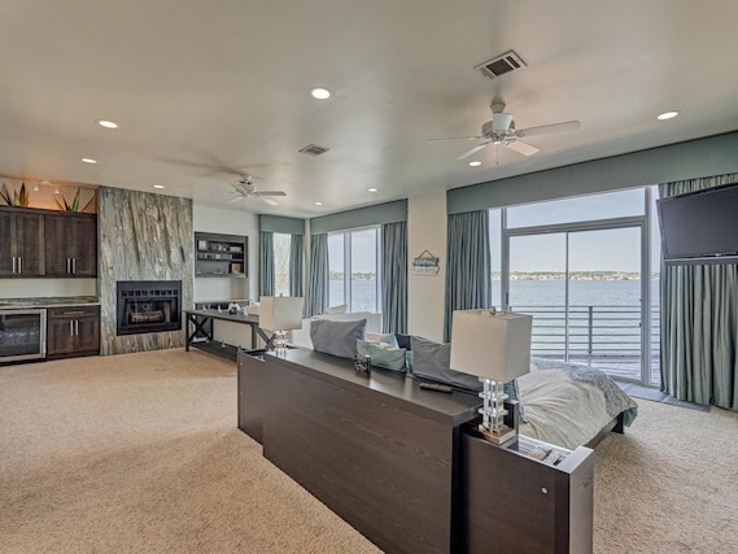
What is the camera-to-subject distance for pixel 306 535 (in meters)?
2.15

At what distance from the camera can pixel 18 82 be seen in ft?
9.83

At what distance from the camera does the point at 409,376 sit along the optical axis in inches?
91.8

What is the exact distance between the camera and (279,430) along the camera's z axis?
288cm

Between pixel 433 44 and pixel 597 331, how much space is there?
4.62 m

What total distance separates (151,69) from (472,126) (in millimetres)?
2685

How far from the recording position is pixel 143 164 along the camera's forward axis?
5.21 m

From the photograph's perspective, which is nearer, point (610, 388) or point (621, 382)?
point (610, 388)

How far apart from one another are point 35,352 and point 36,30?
549cm

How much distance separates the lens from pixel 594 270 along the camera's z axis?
5285mm

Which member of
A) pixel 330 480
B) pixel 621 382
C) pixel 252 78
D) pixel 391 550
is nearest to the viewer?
pixel 391 550

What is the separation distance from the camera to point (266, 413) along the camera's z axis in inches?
120

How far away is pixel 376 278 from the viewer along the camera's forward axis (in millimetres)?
8287

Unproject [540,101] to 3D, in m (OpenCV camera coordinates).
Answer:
(1.41, -1.44, 3.23)

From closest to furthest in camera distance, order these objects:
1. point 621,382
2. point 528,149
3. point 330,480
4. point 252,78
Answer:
1. point 330,480
2. point 252,78
3. point 528,149
4. point 621,382

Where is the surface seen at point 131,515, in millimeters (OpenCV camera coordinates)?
(-1384, 1393, 2344)

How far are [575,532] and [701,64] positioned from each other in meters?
3.07

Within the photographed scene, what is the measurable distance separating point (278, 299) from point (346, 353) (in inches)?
29.1

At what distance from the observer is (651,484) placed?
260 centimetres

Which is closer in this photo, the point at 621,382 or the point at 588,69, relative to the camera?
the point at 588,69

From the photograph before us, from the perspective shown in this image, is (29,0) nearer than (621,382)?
Yes

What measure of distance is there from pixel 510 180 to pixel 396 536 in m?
5.04

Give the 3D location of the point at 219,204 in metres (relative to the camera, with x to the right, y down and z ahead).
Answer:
(-2.96, -1.45, 7.95)
